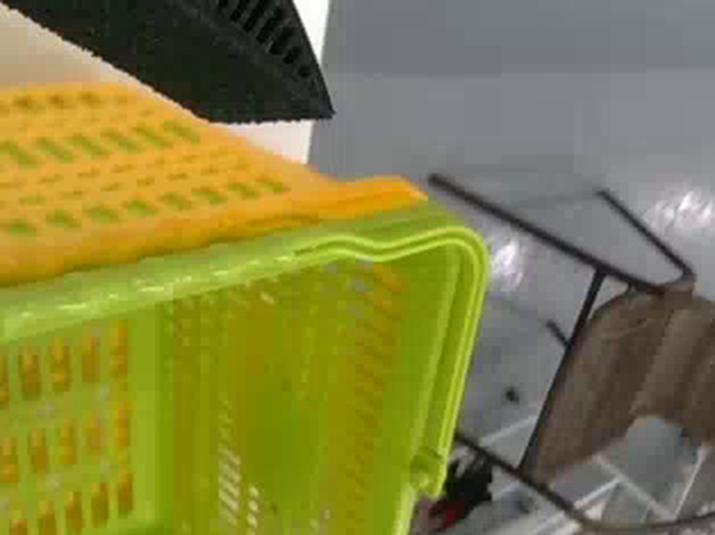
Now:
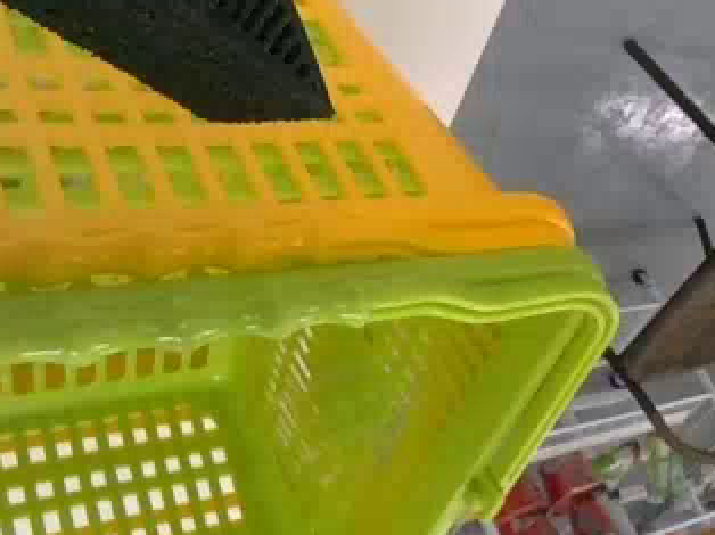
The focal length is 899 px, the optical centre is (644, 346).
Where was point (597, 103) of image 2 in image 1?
hidden
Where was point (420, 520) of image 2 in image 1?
[378, 530]
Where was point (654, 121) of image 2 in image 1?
hidden
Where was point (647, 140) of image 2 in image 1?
hidden
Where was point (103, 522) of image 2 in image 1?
out of view
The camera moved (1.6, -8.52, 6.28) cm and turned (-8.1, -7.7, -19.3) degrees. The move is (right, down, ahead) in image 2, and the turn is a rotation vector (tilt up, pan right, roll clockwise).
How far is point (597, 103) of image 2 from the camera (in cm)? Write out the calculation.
In image 1: hidden, so can't triangulate
Depth: about 166.0 cm
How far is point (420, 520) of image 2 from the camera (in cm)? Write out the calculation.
In image 1: (378, 530)
Lens distortion: small
Corrected for the turn = (378, 530) rotated by (8.1, 7.7, 19.3) degrees = (483, 325)
Shift in y = 325 - 520 = -195 px
Pixels from centre = 325 - 346 = -21 px
Depth = (focal length * move down - pixels from centre * move ahead) / shift = (899 * (-8.52) - (-21) * 6.28) / (-195) = (-7659.48 - (-131.88)) / (-195) = -7527.6 / (-195) = 38.6 cm
